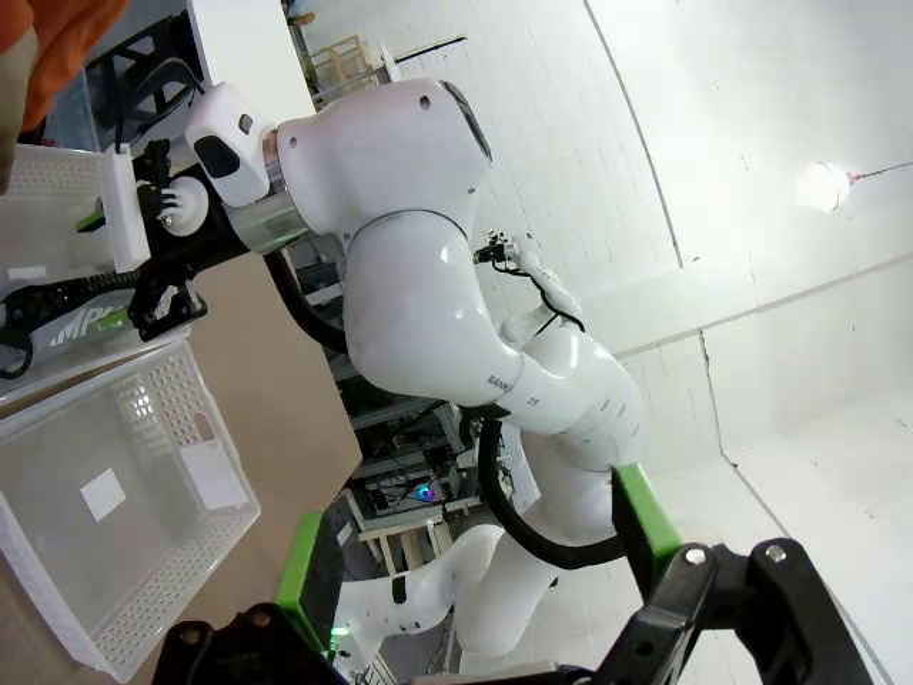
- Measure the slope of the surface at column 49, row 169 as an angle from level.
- roughly 82°
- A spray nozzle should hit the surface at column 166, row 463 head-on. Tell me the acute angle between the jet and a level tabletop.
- roughly 89°
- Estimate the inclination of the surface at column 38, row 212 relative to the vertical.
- roughly 88°
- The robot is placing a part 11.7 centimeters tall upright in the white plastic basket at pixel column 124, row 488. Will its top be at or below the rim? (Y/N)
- N
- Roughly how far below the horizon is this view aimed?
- roughly 11°
